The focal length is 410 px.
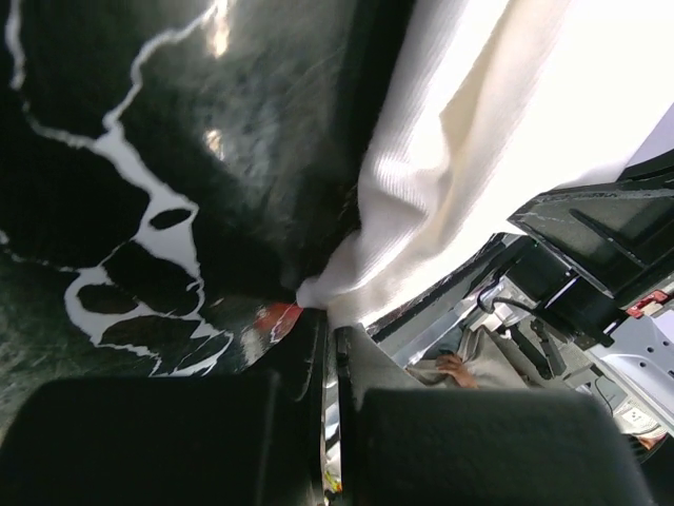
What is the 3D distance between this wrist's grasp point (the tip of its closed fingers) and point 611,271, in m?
0.178

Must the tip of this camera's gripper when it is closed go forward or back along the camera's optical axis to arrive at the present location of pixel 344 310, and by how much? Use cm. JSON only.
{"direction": "back", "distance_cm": 2.6}

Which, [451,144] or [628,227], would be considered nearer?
[451,144]

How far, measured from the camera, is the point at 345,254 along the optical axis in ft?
0.383

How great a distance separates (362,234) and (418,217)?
15 millimetres

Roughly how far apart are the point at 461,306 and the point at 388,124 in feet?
1.757

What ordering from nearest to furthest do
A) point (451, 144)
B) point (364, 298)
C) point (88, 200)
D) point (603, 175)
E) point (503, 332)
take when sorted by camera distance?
point (88, 200) → point (451, 144) → point (364, 298) → point (603, 175) → point (503, 332)

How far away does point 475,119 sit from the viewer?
0.310 feet

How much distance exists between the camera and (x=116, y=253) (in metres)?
0.065

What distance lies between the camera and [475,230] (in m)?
0.115

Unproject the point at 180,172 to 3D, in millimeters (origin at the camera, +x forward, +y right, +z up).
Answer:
(62, -24, 13)

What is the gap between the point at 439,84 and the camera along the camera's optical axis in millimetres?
77

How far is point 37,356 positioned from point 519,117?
0.348 feet

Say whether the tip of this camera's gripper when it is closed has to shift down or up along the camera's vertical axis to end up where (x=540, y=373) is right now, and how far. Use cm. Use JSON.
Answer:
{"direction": "down", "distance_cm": 40.4}

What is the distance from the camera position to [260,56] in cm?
5.6

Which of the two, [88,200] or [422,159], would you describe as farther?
[422,159]

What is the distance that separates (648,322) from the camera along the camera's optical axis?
45.0cm

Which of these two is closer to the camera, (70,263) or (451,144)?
(70,263)

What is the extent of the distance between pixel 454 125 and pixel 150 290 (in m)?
0.075

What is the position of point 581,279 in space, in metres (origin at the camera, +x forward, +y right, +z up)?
(0.497, 0.297, -0.028)

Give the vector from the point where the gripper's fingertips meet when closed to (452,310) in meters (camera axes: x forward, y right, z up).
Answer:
(0.427, 0.162, -0.056)

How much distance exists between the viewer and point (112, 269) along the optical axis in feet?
0.222

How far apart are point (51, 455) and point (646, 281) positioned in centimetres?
26.3

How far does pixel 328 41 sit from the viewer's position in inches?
2.46

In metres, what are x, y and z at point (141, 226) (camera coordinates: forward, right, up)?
(0.065, -0.031, 0.005)

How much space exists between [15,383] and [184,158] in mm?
52

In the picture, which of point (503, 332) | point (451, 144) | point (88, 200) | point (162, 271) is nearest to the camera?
point (88, 200)
